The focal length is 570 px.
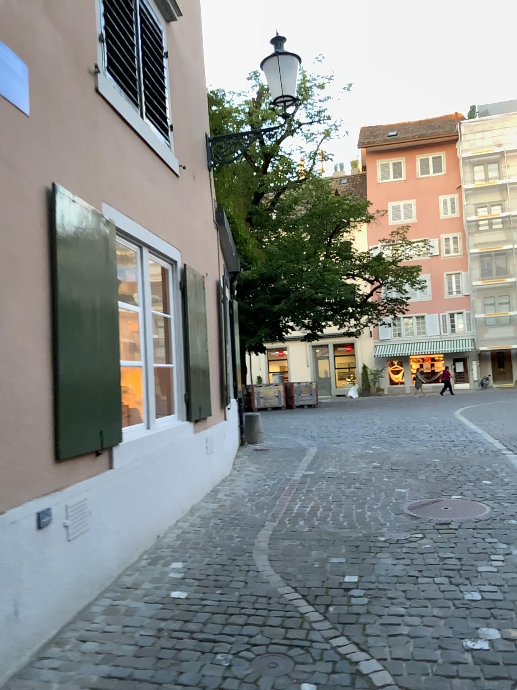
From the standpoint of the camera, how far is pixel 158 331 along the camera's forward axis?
4.87 metres

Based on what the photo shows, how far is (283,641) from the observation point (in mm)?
2725

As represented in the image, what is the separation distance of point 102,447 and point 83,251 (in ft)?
3.89

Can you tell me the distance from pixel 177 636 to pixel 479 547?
2.13 metres

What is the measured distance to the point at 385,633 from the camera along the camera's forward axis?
276 cm

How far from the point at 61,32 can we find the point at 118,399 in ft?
7.47

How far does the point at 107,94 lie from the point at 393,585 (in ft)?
12.2

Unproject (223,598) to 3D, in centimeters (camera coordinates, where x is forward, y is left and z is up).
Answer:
(321, 19, -146)

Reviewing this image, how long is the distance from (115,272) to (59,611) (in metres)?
2.08

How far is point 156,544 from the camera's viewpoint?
415cm

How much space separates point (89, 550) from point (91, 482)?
37 cm

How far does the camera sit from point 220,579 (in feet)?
11.5

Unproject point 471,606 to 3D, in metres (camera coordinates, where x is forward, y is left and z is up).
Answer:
(2.99, -1.11, -1.40)

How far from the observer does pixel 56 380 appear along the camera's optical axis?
9.67ft

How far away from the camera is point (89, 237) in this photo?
3447mm

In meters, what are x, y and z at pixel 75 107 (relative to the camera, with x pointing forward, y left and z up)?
(3.49, 1.10, 1.39)

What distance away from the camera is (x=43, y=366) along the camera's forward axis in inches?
111

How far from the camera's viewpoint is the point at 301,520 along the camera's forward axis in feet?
15.4
